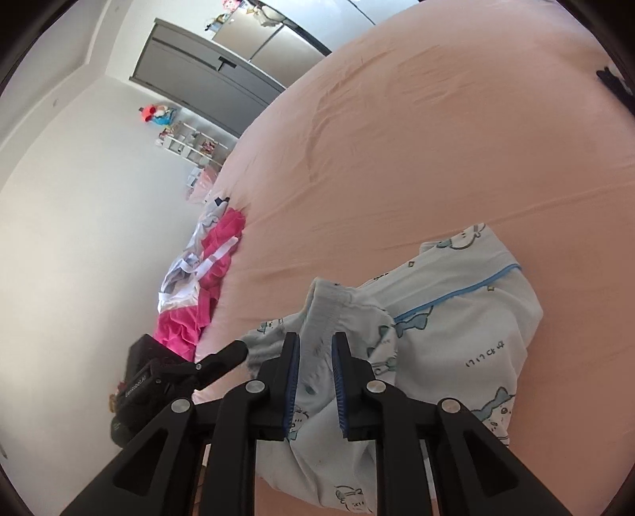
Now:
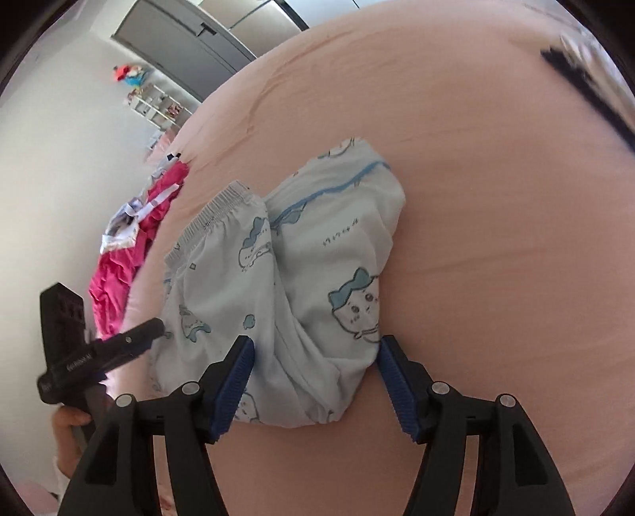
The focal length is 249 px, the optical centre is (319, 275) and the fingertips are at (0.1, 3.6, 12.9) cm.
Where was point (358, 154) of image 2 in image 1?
[488, 250]
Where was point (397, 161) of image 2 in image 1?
[521, 247]
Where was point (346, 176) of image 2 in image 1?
[477, 276]
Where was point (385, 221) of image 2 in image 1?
[525, 338]
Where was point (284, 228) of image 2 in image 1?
[412, 334]
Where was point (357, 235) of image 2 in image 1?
[501, 358]
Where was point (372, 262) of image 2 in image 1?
[512, 383]
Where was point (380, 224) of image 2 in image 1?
[520, 342]
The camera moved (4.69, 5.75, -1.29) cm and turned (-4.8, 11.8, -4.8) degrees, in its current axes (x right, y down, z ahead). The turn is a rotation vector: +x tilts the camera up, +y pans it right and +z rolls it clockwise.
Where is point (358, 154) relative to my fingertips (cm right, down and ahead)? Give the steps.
In image 1: (488, 250)
Lens distortion: too large to triangulate
Estimated depth ≈ 14.1 cm
Right of the camera ≈ 2.5 cm
Down from the camera ≈ -7.6 cm
From the fingertips = (right, down, depth) - fingertips = (2.5, -7.6, 14.1) - (0.1, 3.6, 12.9) = (2.4, -11.2, 1.2) cm
Is that point where the fingertips would close? no
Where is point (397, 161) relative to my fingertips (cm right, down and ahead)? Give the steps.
In image 1: (521, 247)
Lens distortion: too large to triangulate
Estimated depth ≈ 14.9 cm
Right of the camera ≈ 5.3 cm
Down from the camera ≈ -7.7 cm
From the fingertips = (right, down, depth) - fingertips = (5.3, -7.7, 14.9) - (0.1, 3.6, 12.9) = (5.2, -11.3, 2.0) cm
Is that point where the fingertips would close? no
